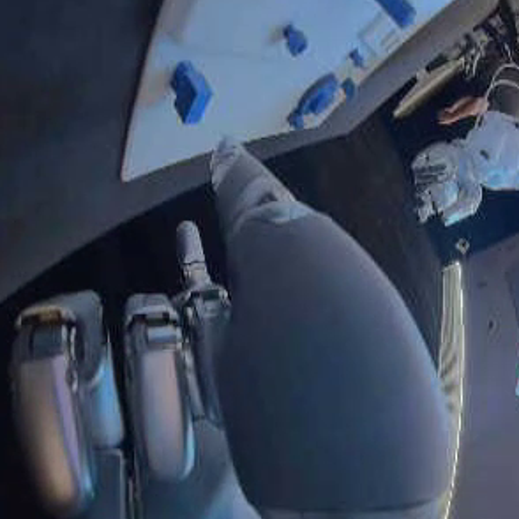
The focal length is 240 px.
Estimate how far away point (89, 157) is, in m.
0.13
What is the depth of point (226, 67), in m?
0.14
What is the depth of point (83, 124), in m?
0.11
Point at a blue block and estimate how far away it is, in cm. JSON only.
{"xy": [191, 90], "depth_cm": 11.2}
